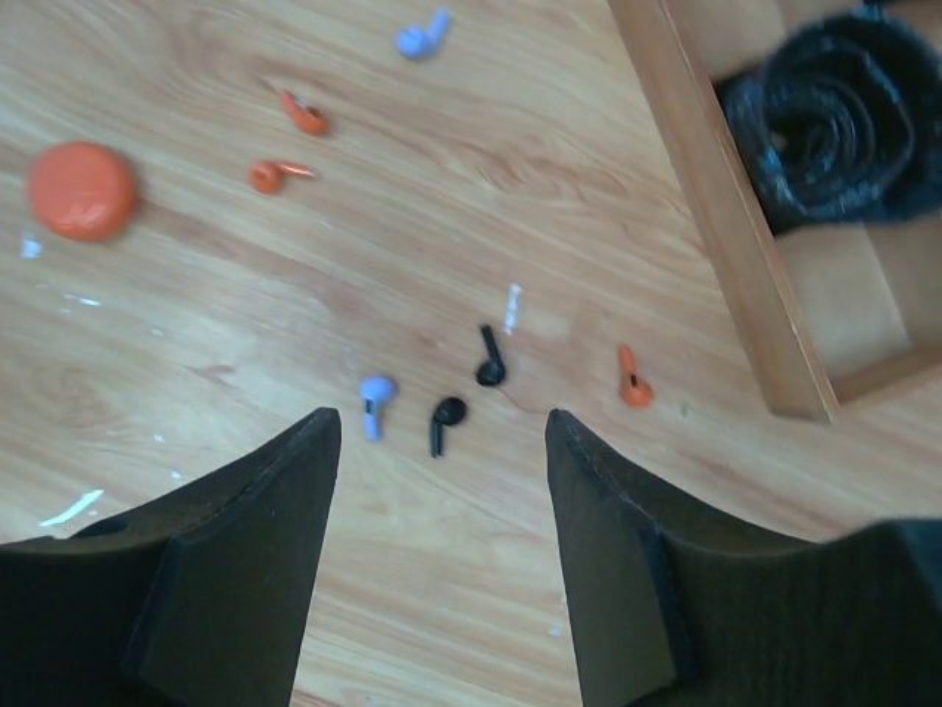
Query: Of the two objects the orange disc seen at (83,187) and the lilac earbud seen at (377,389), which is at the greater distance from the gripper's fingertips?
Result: the orange disc
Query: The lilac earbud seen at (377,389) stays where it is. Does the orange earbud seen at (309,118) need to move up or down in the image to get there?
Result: down
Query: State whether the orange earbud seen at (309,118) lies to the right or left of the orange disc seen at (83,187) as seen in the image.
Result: right
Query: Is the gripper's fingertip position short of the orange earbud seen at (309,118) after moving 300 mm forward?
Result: no
